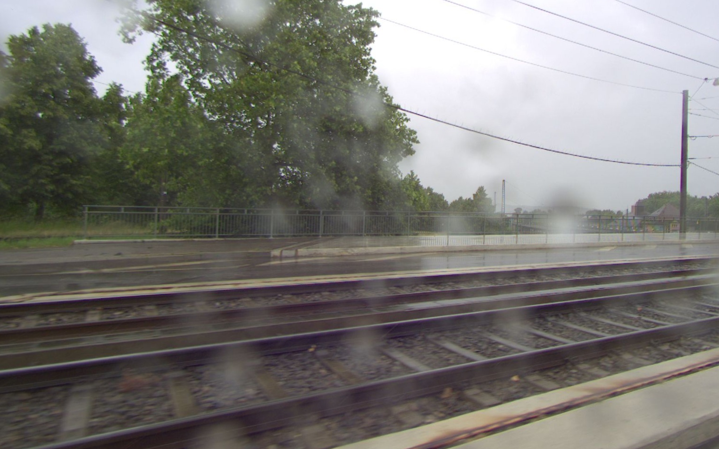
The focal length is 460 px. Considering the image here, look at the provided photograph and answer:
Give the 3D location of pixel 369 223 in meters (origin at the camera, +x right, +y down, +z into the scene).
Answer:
(0.61, -0.07, 26.44)

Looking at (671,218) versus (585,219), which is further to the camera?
(671,218)

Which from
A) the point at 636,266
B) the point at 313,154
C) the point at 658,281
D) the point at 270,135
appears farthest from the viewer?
the point at 313,154

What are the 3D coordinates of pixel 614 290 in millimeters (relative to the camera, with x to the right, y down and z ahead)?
(4520, 1117, 8015)

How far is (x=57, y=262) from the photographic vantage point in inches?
499

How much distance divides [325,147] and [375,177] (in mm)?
2843

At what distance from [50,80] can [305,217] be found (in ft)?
55.7

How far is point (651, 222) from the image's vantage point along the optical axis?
33.7 metres

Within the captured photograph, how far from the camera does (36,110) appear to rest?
1041 inches

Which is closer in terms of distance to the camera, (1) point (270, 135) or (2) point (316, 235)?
(1) point (270, 135)

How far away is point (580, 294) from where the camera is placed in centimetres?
766

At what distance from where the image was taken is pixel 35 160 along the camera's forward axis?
27.3 metres

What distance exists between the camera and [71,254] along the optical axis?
13.0m

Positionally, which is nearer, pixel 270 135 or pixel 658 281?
pixel 658 281

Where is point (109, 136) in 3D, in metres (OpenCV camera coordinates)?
(-16.59, -5.66, 31.77)

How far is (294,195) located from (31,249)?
9.59 m

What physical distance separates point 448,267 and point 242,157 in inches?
480

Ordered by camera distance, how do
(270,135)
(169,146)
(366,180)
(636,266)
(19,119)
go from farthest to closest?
(19,119)
(366,180)
(270,135)
(169,146)
(636,266)

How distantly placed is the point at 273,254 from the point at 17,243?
28.7 feet

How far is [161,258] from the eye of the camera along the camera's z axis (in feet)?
46.3

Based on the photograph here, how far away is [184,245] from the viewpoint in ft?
50.5

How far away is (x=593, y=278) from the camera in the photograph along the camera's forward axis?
9.24 metres

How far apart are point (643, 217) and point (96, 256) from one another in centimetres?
3465
